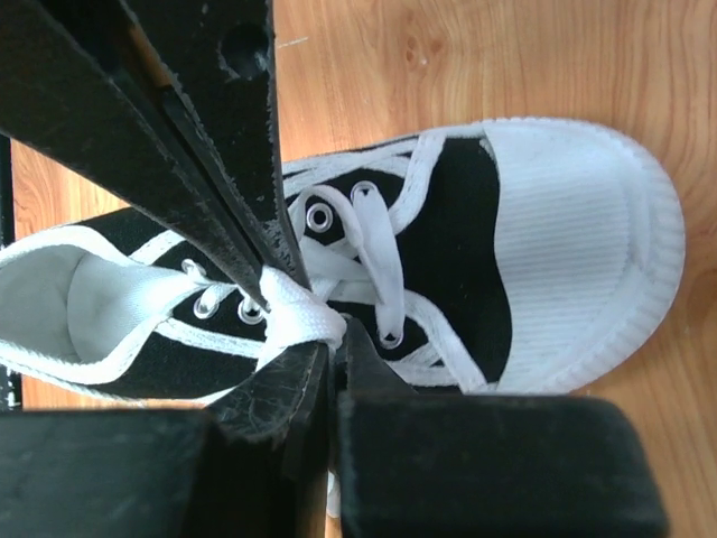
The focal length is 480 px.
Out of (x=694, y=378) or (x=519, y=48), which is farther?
(x=519, y=48)

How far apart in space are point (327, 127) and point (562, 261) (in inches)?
4.77

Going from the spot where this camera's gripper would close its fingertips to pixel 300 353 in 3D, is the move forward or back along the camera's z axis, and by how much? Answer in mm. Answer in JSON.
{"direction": "back", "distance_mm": 39}

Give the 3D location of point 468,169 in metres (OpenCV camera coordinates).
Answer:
(0.033, -0.029, 0.143)

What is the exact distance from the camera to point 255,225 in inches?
4.03

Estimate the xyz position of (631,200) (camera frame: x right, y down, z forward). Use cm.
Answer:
(7.2, -1.8, 12.6)

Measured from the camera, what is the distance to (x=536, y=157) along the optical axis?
0.444 ft

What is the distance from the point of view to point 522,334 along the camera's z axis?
13.6 centimetres

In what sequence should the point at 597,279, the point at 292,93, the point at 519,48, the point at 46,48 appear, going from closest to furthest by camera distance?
the point at 46,48 < the point at 597,279 < the point at 519,48 < the point at 292,93

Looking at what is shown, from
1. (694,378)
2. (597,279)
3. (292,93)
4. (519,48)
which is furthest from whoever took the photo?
(292,93)

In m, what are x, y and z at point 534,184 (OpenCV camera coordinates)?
(0.050, -0.024, 0.135)

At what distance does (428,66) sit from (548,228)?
3.74 inches

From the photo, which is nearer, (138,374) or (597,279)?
(597,279)

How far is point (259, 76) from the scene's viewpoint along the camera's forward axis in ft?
0.241

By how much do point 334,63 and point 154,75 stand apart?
0.156 meters

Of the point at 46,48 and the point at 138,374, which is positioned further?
the point at 138,374

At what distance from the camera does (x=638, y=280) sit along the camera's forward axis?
0.415 ft

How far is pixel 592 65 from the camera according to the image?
0.168 meters

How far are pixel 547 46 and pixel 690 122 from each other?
0.181 feet

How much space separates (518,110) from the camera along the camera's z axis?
17.8cm

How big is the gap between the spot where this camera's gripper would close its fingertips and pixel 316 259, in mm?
21

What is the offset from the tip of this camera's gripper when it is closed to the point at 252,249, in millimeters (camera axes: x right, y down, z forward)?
(-18, -22, -40)

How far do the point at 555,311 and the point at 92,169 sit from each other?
116 millimetres

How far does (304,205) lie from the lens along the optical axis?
151 millimetres

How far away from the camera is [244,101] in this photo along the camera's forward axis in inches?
2.99

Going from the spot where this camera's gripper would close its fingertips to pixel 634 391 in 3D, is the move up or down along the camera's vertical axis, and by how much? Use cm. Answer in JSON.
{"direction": "down", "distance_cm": 2.3}

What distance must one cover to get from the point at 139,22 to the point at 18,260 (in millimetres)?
156
